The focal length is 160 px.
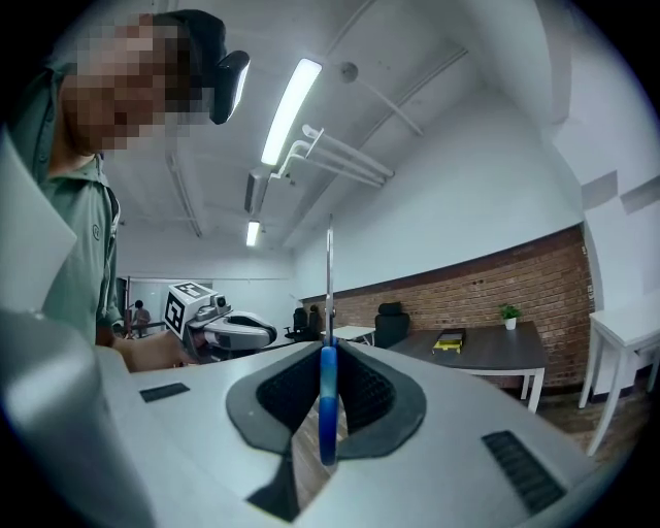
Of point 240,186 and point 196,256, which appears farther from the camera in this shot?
point 196,256

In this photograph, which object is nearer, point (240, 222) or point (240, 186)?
point (240, 186)

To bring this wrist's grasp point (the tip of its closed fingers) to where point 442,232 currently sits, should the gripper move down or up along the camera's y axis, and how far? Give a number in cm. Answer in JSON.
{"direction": "up", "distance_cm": 38.0}

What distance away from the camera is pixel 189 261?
3.26 meters

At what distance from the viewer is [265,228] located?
3.16 metres

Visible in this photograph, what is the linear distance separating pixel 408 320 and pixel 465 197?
1.43m

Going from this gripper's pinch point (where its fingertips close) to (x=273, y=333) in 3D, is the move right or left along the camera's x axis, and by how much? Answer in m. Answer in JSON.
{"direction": "left", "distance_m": 0.081}

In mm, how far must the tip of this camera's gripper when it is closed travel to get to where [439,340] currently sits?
1361

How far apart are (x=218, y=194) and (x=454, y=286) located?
12.453 feet

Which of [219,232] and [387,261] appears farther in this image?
[219,232]

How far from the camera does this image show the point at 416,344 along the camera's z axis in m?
1.20

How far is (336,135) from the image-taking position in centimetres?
167.7

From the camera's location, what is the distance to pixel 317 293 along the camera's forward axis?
11.513 feet

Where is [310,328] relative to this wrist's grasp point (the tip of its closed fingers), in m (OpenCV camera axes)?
(-0.475, 1.481, 3.523)

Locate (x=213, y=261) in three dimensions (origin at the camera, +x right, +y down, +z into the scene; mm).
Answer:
(-3127, -110, 3615)

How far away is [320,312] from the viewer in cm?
368.7

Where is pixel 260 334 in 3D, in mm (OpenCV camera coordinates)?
(-100, 99, 201)

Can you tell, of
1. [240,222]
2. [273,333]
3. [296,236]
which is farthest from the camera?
[296,236]

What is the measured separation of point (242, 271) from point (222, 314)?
4337mm

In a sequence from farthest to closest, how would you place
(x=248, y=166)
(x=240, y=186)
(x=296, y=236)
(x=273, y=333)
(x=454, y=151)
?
(x=296, y=236) > (x=240, y=186) > (x=248, y=166) > (x=454, y=151) > (x=273, y=333)

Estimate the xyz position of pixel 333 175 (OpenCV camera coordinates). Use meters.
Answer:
(0.044, -1.377, 2.200)

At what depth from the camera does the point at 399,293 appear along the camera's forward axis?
1.90m

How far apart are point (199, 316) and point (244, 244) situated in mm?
4552

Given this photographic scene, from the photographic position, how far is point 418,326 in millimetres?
1643

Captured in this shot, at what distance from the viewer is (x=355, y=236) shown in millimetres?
2450

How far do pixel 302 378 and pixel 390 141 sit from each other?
94.70 inches

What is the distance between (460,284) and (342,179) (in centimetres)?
211.7
